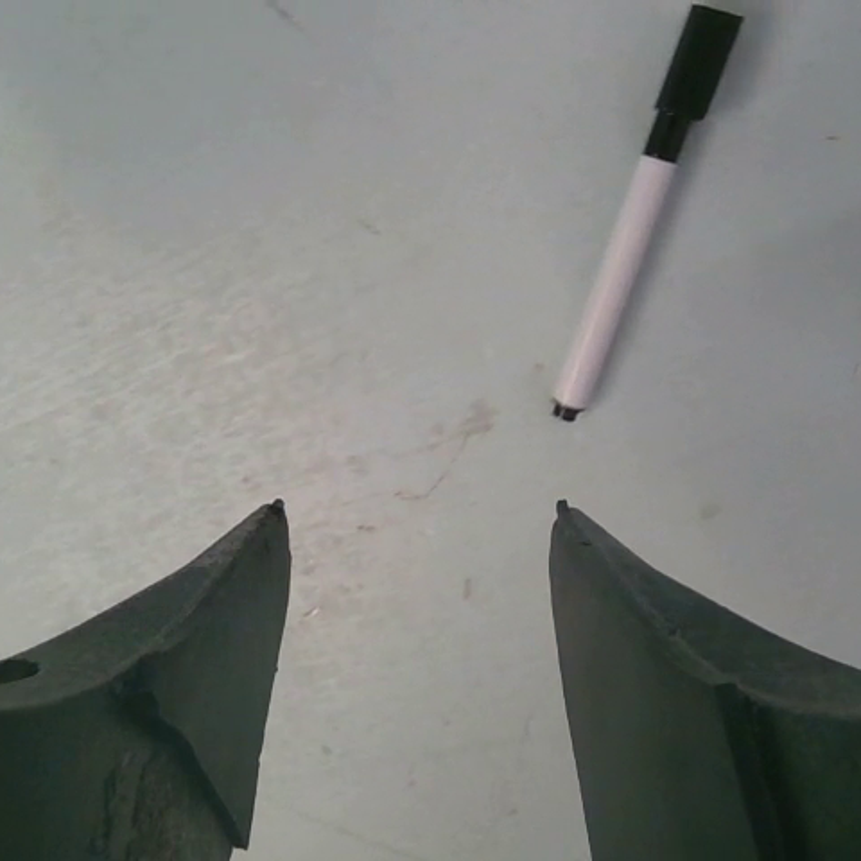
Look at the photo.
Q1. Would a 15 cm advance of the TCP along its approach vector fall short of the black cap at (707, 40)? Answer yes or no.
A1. no

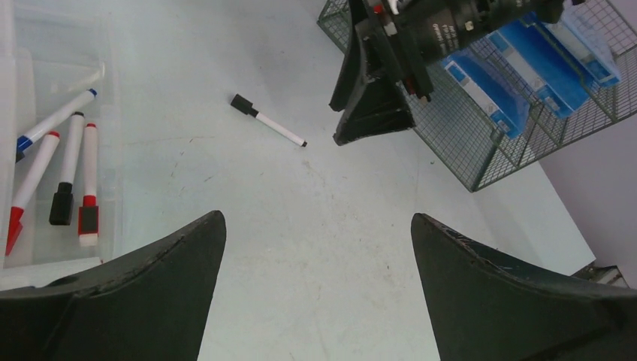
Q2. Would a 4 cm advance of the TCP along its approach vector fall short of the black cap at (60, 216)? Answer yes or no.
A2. yes

